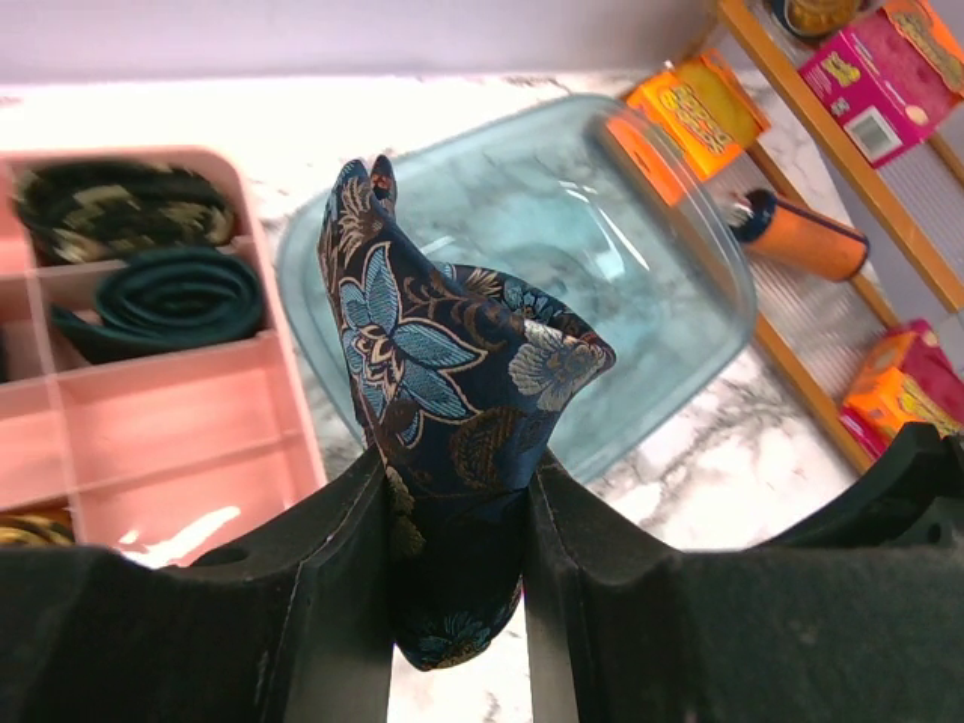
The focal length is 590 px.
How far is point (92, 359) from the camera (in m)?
0.331
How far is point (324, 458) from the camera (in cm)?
40.8
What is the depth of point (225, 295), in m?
0.343
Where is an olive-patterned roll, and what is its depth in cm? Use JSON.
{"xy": [119, 211], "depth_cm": 35.0}
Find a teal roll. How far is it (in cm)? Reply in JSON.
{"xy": [158, 302], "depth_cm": 33.9}
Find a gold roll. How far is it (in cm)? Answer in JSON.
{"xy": [23, 526], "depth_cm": 28.5}
